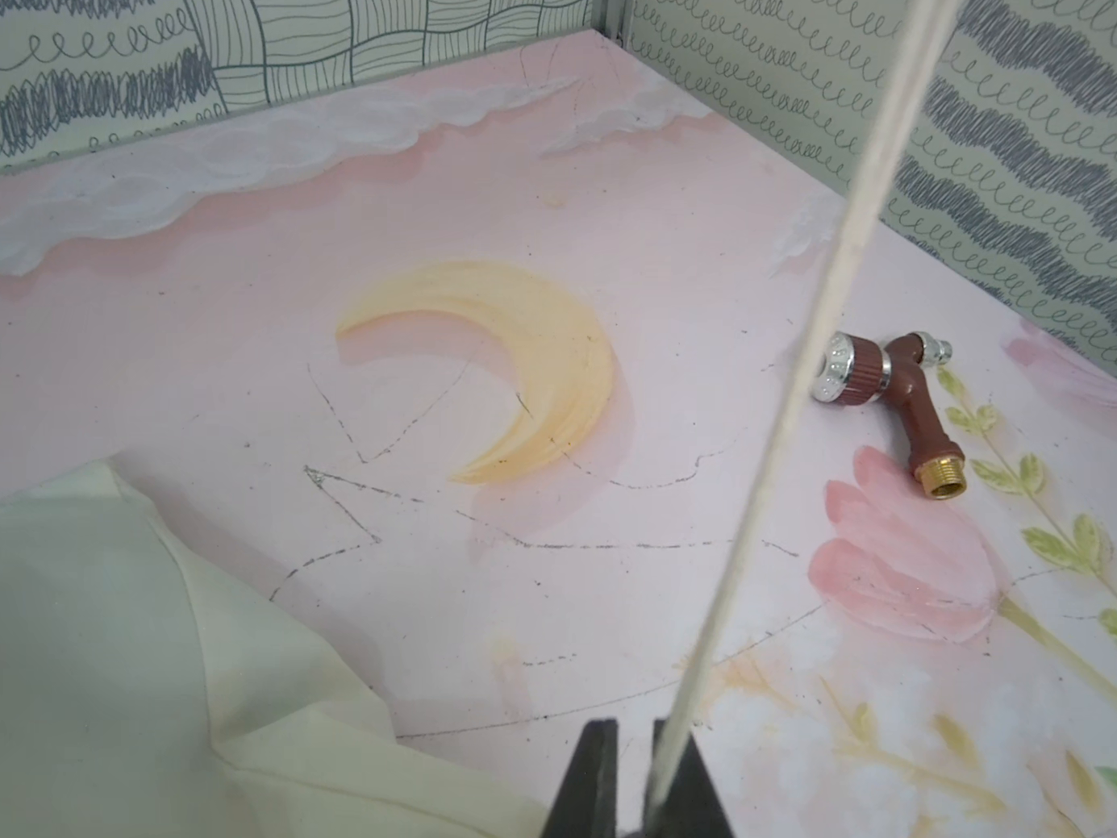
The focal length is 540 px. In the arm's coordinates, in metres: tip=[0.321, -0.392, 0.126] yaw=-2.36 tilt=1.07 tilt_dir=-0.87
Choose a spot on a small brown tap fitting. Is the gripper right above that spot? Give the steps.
Small brown tap fitting: pixel (868, 369)
Where the gripper would land: (585, 795)
Offset right in the picture ≈ 0.150 m
Offset up in the picture ≈ 0.192 m
Picture right, in the arm's axes = (cos(yaw), sin(yaw)) = (cos(-2.36), sin(-2.36)) = (-0.710, -0.704)
Picture up, in the arm's axes = (-sin(yaw), cos(yaw)) = (0.704, -0.710)
Move = offset right × picture right + offset up × picture up = 0.150 × (-0.710, -0.704) + 0.192 × (0.704, -0.710) = (0.029, -0.242) m
Goal = tip + move = (0.321, -0.392) + (0.029, -0.242) = (0.350, -0.634) m
Length of the move = √(0.029² + (-0.242)²) = 0.244 m
Lined up (within 0.02 m)? 0.244 ≥ 0.02, so no
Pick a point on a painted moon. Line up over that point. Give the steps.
Painted moon: pixel (551, 332)
Where the gripper would land: (585, 795)
Offset right in the picture ≈ -0.030 m
Offset up in the picture ≈ 0.221 m
Picture right, in the arm's axes = (cos(yaw), sin(yaw)) = (cos(-2.36), sin(-2.36)) = (-0.710, -0.704)
Picture up, in the arm's axes = (-sin(yaw), cos(yaw)) = (0.704, -0.710)
Move = offset right × picture right + offset up × picture up = -0.030 × (-0.710, -0.704) + 0.221 × (0.704, -0.710) = (0.177, -0.136) m
Goal = tip + move = (0.321, -0.392) + (0.177, -0.136) = (0.498, -0.528) m
Length of the move = √(0.177² + (-0.136)²) = 0.223 m
Lined up before the move (within 0.02 m)? 0.223 ≥ 0.02, so no
